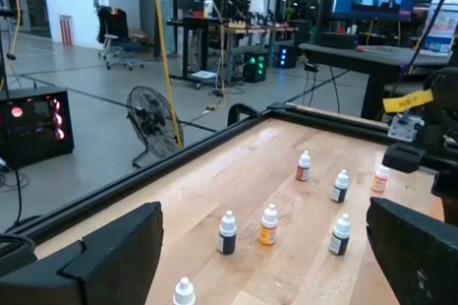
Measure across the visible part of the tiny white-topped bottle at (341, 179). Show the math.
Physical size ≈ 4.7 cm
Endpoints: (336, 200), (345, 169)
Size in pixels = √((345 - 336)² + (200 - 169)²) = 32 px
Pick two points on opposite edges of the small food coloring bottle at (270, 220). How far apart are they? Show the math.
Physical size ≈ 4.8 cm
Endpoints: (266, 244), (273, 203)
Size in pixels = √((273 - 266)² + (244 - 203)²) = 42 px
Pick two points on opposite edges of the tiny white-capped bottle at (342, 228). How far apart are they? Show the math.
Physical size ≈ 4.8 cm
Endpoints: (336, 254), (346, 214)
Size in pixels = √((346 - 336)² + (254 - 214)²) = 41 px
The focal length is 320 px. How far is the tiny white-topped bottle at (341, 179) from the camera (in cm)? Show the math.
Distance = focal length × physical size / size in pixels = 320 × 4.7 / 32 = 47.0 cm
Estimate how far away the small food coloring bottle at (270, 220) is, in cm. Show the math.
Distance = focal length × physical size / size in pixels = 320 × 4.8 / 42 = 36.6 cm
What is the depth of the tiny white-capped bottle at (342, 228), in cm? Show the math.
Distance = focal length × physical size / size in pixels = 320 × 4.8 / 41 = 37.5 cm
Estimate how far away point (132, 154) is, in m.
2.254
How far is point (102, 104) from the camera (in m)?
3.199
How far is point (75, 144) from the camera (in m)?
2.350
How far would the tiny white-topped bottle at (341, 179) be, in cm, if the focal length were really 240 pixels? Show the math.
Distance = focal length × physical size / size in pixels = 240 × 4.7 / 32 = 35.2 cm
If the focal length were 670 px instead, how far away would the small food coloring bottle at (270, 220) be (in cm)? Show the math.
Distance = focal length × physical size / size in pixels = 670 × 4.8 / 42 = 76.6 cm
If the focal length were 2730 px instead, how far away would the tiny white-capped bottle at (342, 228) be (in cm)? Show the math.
Distance = focal length × physical size / size in pixels = 2730 × 4.8 / 41 = 319.6 cm
